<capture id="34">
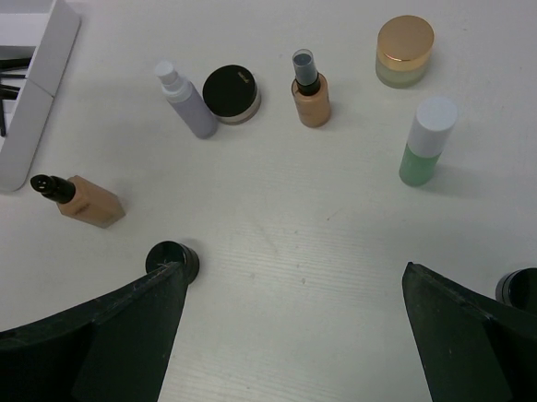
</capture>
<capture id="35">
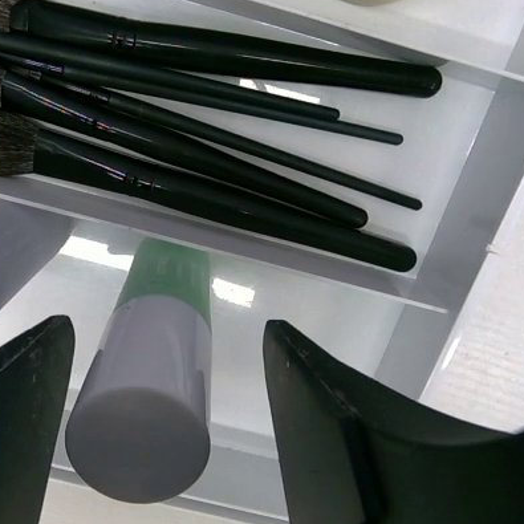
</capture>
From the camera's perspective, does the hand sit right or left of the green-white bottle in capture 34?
left
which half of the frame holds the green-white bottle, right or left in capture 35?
left
